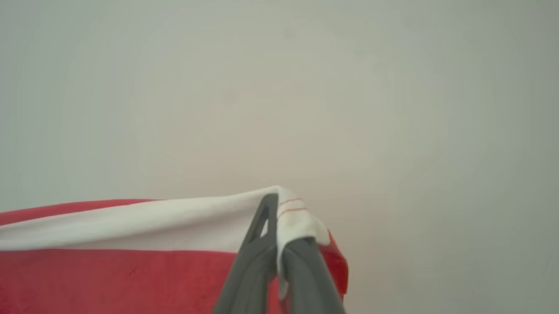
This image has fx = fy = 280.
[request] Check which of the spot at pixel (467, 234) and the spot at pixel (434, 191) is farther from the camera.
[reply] the spot at pixel (434, 191)
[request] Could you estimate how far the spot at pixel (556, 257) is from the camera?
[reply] approximately 8.5 in
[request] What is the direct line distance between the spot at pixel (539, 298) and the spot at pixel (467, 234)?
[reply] approximately 3.7 in
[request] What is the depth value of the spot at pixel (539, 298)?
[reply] approximately 8.9 in
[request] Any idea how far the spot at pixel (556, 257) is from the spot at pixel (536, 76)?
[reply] approximately 6.6 in
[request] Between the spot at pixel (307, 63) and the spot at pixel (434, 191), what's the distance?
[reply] approximately 8.1 in
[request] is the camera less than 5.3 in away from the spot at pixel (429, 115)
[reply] no
